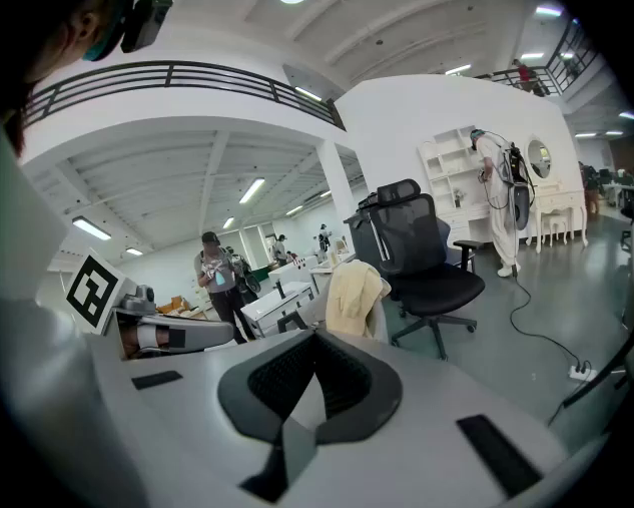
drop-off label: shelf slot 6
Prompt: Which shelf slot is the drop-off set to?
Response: Slot 6

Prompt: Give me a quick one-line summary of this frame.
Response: A fisheye view past a gripper shows a bright white room with a black mesh office chair, a cream cloth draped over a seat, white furniture and several people wearing gear.

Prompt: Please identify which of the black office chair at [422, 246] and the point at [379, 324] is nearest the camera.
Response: the point at [379, 324]

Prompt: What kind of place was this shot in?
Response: Large white indoor workspace with a balcony

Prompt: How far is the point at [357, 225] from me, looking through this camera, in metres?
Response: 1.68 m

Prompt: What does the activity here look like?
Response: People with wearable gear working around furniture, possibly recording data

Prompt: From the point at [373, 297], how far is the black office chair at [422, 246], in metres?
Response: 0.77 m

